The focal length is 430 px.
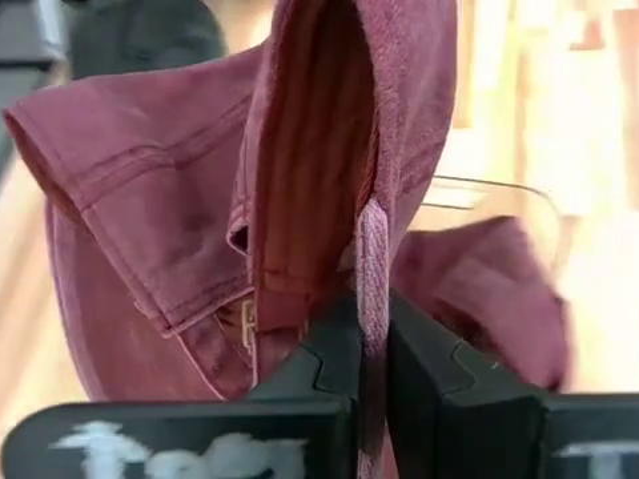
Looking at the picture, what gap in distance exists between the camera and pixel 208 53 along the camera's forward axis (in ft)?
1.679

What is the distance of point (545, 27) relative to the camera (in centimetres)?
45.0

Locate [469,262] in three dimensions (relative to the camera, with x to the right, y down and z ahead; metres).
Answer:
(0.092, 0.014, 0.263)

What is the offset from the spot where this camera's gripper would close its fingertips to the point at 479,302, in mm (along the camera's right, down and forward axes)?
(74, 17, 127)

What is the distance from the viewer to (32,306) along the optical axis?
0.453 metres

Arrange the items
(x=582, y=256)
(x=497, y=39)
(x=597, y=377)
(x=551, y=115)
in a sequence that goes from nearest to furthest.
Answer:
1. (x=597, y=377)
2. (x=582, y=256)
3. (x=551, y=115)
4. (x=497, y=39)

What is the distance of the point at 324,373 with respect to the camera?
0.212 feet

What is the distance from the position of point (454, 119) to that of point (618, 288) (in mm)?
213

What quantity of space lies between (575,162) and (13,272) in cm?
58.1

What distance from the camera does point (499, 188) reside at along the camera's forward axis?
393mm

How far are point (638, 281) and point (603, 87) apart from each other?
19.7 cm

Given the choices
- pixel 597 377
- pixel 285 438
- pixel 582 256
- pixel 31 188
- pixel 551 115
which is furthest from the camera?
pixel 31 188

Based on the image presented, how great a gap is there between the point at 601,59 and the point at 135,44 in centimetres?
52.7

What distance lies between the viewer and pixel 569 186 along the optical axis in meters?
0.379

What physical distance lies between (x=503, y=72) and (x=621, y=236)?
0.659 feet

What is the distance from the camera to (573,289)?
0.346 metres

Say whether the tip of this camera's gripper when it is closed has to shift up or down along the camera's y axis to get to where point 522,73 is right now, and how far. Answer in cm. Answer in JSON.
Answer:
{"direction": "up", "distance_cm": 18.8}

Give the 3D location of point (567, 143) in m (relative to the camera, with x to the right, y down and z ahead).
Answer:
(0.233, -0.090, 0.396)

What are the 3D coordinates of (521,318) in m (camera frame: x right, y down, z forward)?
(0.107, 0.042, 0.225)

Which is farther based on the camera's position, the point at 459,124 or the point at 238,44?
the point at 238,44

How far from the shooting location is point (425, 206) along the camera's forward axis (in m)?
0.402

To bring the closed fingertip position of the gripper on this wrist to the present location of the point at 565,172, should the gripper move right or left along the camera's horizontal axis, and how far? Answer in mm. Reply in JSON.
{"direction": "right", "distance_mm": 210}

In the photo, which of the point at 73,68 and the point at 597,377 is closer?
the point at 597,377

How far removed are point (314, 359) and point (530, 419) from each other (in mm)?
37

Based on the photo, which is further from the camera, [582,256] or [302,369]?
[582,256]

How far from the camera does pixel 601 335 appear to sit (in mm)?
328

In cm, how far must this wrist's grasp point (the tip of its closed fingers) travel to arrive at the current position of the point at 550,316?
16.8
